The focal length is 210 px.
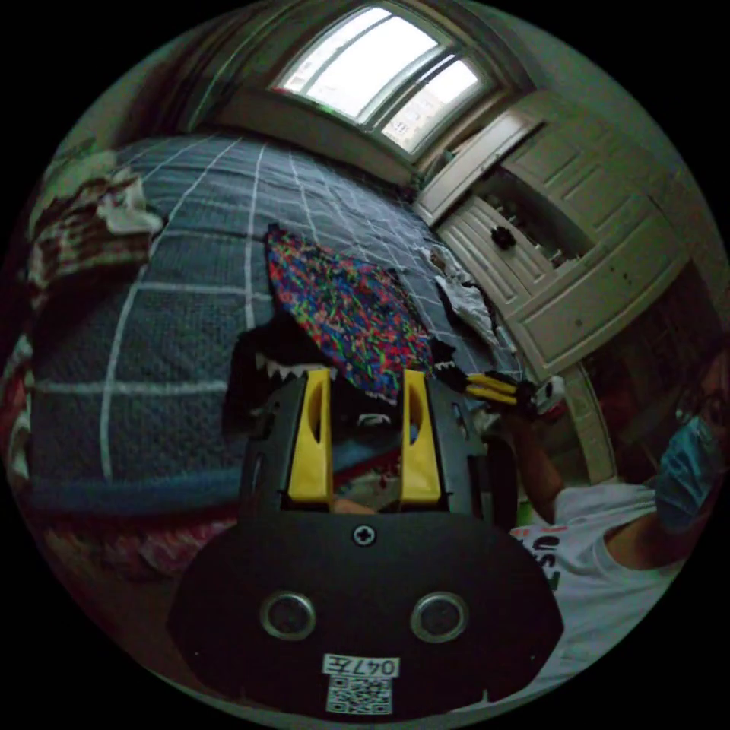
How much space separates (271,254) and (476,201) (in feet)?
7.21

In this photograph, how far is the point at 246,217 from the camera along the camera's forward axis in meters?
0.46

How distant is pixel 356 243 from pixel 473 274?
1376 millimetres

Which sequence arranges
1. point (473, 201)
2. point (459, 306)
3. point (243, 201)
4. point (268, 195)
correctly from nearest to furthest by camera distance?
point (243, 201)
point (268, 195)
point (459, 306)
point (473, 201)

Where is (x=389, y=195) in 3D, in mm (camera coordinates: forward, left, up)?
(1921, -242, 1971)

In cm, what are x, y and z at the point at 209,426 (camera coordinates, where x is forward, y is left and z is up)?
(21.9, 19.8, -6.9)

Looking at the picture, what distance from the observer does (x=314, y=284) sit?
19.36 inches

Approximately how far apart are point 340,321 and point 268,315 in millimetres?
166

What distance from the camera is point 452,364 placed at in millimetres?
708

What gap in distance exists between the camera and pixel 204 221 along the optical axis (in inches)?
14.32

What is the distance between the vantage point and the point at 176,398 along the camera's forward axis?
0.677ft

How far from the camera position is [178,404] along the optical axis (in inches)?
8.09

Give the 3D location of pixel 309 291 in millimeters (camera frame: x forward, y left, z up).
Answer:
(467, 137, 186)

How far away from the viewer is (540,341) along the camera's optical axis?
1343 mm

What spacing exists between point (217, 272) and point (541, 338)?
6.312 feet

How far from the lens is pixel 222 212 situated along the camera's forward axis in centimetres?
41.2

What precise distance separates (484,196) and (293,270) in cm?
230.1

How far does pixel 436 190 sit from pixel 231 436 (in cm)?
276.4

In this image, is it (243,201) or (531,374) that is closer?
(243,201)

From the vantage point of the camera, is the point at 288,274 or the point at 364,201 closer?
the point at 288,274

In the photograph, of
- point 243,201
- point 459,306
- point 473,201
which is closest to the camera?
point 243,201

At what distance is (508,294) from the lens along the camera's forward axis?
1485mm
